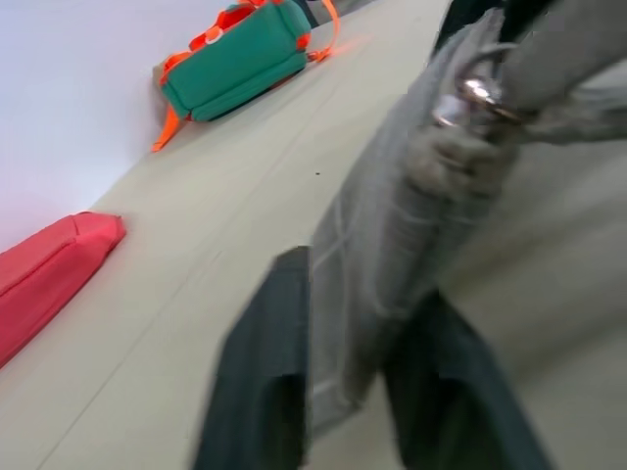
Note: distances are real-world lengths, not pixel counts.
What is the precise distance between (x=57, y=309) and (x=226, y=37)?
41.3 cm

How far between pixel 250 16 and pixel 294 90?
0.120m

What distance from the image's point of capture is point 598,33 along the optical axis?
1.71 inches

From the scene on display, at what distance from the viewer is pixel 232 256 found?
293mm

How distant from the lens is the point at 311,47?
61.7 centimetres

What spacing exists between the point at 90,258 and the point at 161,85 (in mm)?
319

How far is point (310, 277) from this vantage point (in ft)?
0.233

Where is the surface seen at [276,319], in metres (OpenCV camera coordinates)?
(-0.006, 0.014, 0.063)

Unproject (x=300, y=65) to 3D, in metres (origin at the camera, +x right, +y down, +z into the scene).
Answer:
(-0.018, -0.254, 0.571)

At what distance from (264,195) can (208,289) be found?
102mm

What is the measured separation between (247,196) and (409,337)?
0.308 meters

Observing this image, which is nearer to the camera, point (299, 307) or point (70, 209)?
point (299, 307)

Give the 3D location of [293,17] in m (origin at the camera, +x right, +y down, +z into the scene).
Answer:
(-0.027, -0.308, 0.537)

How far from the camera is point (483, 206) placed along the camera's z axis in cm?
5.9

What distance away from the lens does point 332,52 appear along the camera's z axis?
1.911 feet

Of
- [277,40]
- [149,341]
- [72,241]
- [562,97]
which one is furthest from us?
[277,40]

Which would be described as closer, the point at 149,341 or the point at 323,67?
the point at 149,341

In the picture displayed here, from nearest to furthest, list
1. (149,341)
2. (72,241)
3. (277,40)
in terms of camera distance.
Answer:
(149,341) < (72,241) < (277,40)

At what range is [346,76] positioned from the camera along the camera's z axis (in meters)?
0.475

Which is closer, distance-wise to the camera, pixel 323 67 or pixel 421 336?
pixel 421 336

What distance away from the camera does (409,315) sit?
6.3cm

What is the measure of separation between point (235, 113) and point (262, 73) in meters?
0.072

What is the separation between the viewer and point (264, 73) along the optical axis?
57.0 cm
